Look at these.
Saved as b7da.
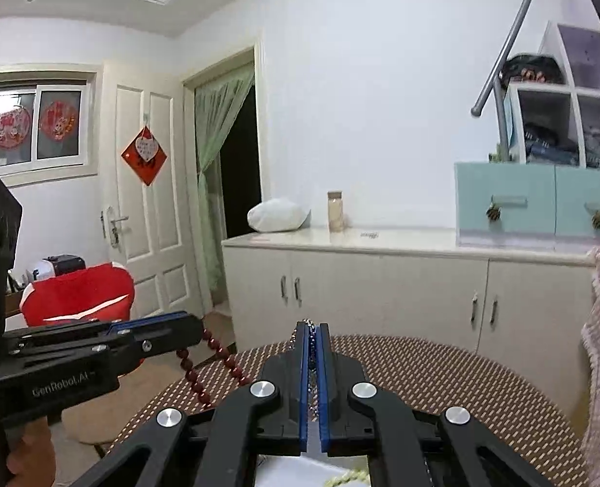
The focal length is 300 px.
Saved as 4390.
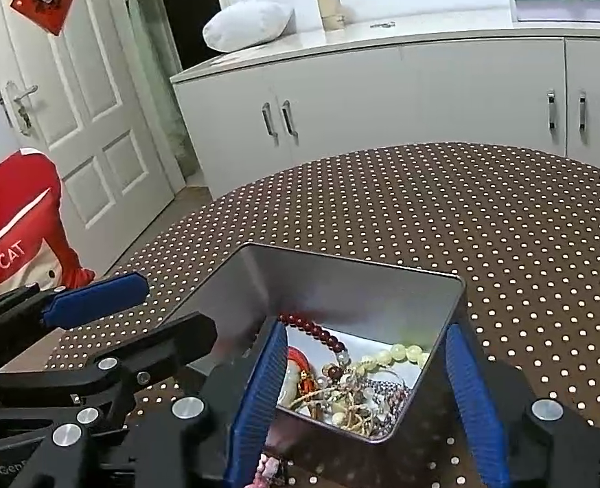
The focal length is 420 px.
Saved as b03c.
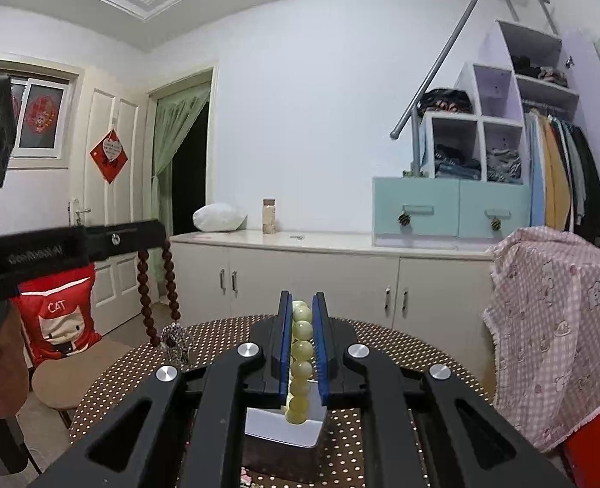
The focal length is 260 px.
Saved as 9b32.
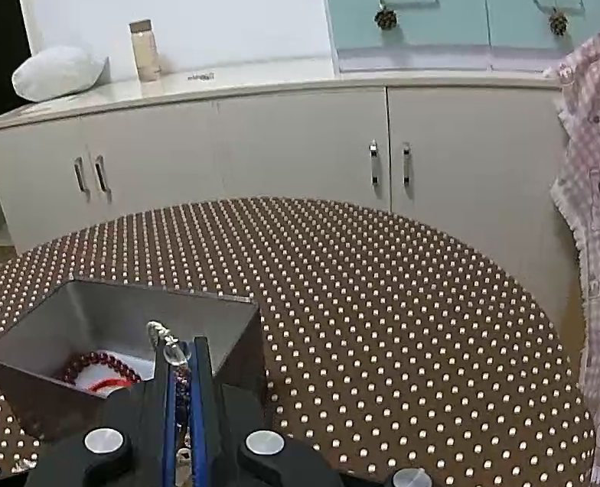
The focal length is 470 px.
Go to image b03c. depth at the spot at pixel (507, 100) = 34 in
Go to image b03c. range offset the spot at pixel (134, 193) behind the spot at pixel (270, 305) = 29 in
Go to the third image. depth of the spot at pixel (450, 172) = 37 in
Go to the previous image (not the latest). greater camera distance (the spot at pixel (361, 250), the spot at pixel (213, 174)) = The spot at pixel (213, 174)
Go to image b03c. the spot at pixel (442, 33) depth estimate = 42 in
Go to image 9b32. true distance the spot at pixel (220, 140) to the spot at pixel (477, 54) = 25 in
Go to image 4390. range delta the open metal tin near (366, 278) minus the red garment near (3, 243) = -24 in
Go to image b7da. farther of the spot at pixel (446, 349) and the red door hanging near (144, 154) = The red door hanging near (144, 154)
